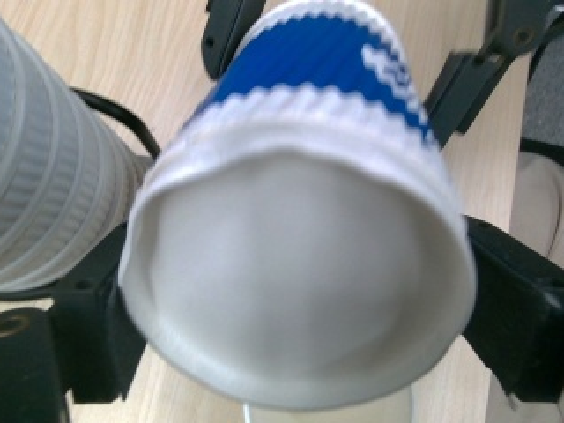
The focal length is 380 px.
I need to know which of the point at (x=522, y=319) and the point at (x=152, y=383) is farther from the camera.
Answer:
It would be the point at (x=152, y=383).
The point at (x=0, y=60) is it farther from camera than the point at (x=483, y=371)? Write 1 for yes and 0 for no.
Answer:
0
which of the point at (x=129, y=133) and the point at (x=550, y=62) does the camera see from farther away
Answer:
The point at (x=550, y=62), by depth.
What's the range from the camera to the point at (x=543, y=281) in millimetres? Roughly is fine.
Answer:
I'd estimate 67 millimetres.
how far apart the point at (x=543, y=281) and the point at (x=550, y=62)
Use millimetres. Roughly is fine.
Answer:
Close to 1322 millimetres.
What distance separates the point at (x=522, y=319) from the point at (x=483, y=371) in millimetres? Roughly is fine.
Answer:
Roughly 244 millimetres.
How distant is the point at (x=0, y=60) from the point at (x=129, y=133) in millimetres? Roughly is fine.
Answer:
roughly 212 millimetres
